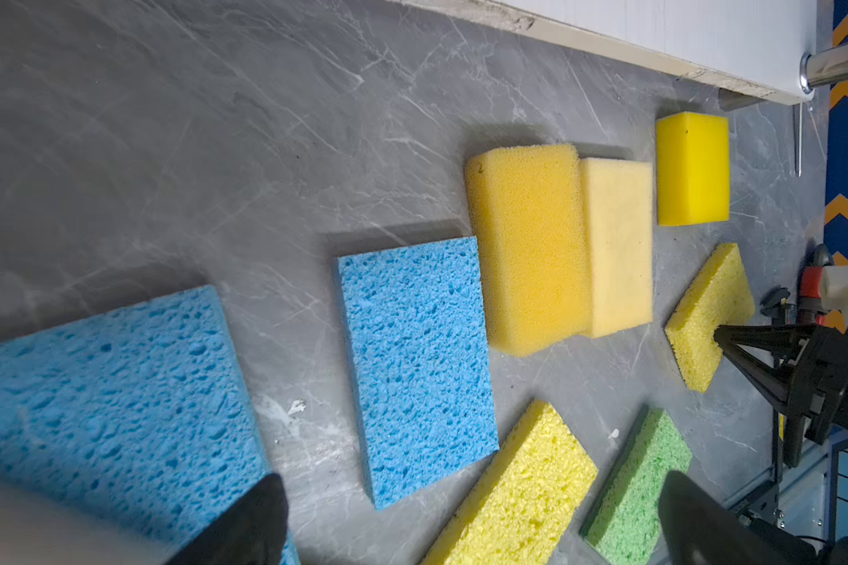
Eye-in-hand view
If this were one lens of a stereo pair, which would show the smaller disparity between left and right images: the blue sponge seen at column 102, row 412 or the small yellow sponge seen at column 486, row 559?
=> the small yellow sponge
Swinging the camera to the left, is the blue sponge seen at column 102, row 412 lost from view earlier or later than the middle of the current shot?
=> later
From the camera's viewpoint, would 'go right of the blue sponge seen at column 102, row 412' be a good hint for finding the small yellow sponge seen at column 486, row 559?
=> yes
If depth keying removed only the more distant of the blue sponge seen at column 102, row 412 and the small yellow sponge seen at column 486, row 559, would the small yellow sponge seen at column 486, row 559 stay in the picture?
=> no
